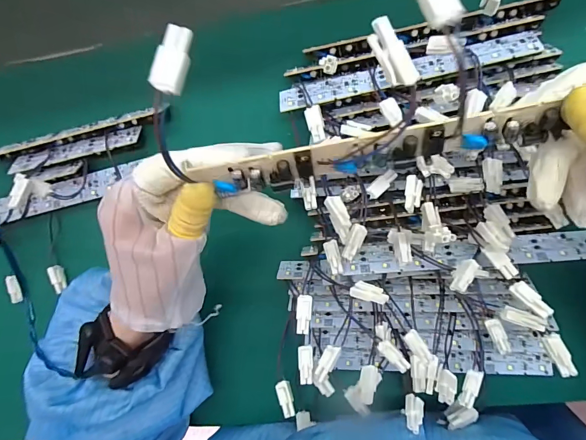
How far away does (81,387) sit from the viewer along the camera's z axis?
0.26 metres

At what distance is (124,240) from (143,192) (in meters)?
0.03

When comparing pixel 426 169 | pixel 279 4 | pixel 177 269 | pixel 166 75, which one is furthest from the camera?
pixel 279 4

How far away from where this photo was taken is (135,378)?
257 mm

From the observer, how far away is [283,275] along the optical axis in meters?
0.30

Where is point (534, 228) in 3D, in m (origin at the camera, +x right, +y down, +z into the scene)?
(0.185, 0.007, 0.269)

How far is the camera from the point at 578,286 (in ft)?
0.94

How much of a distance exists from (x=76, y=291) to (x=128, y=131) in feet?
0.47

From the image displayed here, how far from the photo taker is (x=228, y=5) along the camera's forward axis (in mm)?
433

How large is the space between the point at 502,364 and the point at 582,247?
0.11 meters

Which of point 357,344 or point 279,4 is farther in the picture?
point 279,4

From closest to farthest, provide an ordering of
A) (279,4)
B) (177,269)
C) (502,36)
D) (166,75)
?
1. (166,75)
2. (177,269)
3. (502,36)
4. (279,4)

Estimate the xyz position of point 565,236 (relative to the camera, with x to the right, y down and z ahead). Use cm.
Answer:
(20.6, 1.3, 26.4)

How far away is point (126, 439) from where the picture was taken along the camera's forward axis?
0.27m

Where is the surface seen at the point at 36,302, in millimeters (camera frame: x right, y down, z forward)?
(-248, 80, 360)

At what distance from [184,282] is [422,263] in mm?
167

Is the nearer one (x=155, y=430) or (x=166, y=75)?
(x=166, y=75)

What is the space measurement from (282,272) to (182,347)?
0.10 m

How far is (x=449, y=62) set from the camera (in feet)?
0.86

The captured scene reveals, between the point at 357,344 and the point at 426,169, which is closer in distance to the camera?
the point at 426,169

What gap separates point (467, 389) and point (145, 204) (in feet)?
0.81

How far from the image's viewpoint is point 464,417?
0.876 ft

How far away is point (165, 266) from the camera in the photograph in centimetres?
20.4
